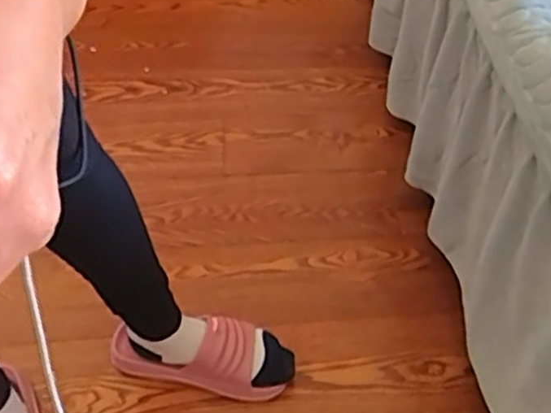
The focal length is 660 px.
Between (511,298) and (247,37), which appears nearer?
(511,298)

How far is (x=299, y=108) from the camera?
126.3 centimetres

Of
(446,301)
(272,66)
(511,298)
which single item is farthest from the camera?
(272,66)

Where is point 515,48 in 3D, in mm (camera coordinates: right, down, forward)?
(272, -179, 711)

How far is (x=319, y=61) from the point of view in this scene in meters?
1.379

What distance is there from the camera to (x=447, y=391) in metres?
0.902

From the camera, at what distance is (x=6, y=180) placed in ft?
0.553

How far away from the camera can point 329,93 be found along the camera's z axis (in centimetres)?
128.5

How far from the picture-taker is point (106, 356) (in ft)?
3.105

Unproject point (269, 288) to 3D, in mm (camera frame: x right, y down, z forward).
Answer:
(-7, 123, 1008)

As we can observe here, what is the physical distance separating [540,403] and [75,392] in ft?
1.936

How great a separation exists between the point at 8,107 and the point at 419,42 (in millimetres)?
918

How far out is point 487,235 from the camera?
0.800 m

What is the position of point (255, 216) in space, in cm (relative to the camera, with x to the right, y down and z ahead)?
(-3.2, 1.6, 109.3)

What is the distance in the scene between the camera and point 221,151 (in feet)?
3.884

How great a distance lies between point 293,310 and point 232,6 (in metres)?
0.810

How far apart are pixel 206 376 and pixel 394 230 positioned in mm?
381

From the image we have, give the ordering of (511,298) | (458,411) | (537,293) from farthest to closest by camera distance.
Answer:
(458,411), (511,298), (537,293)

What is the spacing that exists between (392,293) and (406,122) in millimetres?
346

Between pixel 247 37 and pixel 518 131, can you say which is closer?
pixel 518 131

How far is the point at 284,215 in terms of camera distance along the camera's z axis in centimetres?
109.2

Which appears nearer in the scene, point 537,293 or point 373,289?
point 537,293

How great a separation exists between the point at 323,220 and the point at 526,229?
43.9cm
